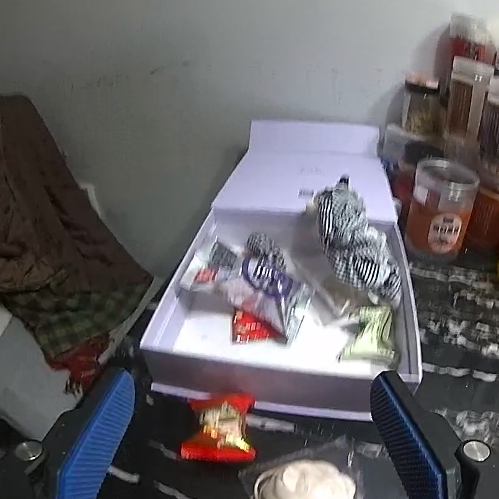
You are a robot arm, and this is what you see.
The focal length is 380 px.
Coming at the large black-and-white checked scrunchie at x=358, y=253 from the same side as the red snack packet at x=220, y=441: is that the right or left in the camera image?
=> left
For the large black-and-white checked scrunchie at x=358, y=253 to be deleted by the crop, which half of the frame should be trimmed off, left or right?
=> right
